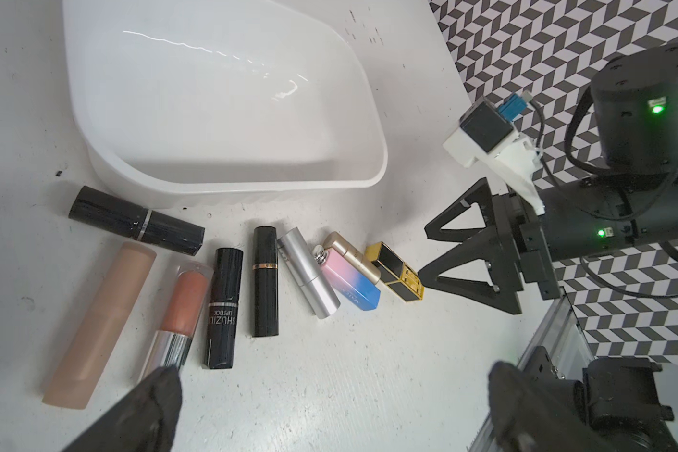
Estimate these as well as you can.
> Is the peach lipstick seen at [181, 308] inside 30 cm of the manipulator's finger tips?
Yes
